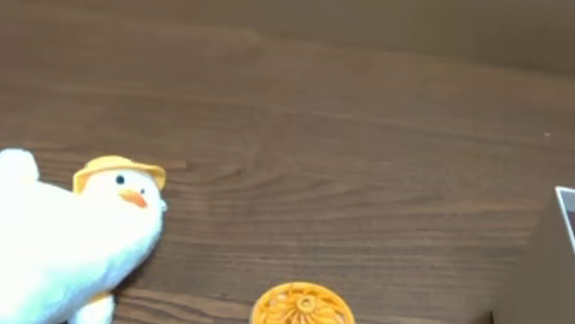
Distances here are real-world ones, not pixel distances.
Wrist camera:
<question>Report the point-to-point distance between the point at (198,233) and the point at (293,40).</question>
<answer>31cm.</answer>
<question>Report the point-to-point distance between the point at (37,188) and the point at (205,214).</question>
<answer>12cm.</answer>
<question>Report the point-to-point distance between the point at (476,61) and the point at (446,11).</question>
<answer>7cm.</answer>
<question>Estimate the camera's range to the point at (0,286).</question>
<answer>23cm.</answer>
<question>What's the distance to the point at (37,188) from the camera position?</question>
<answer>27cm.</answer>
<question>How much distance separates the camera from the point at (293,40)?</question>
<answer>60cm.</answer>
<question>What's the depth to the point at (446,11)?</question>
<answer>58cm.</answer>
